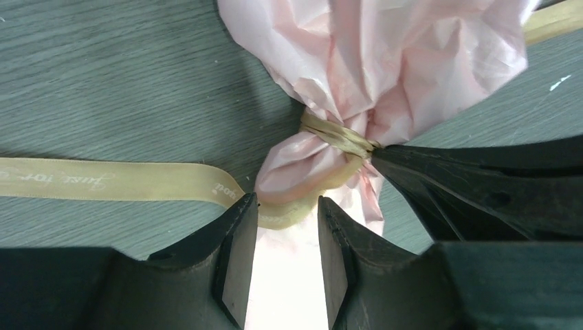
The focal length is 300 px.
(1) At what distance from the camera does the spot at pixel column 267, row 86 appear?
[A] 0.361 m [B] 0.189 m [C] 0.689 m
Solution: B
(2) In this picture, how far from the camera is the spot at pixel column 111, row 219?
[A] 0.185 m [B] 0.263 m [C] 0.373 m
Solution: A
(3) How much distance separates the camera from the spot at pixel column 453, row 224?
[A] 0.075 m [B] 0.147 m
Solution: B
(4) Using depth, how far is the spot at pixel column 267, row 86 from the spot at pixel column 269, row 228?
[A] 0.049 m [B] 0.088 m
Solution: B
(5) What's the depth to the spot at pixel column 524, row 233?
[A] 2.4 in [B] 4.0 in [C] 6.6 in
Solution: B
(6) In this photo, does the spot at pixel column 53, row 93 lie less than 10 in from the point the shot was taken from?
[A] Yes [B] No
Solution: A
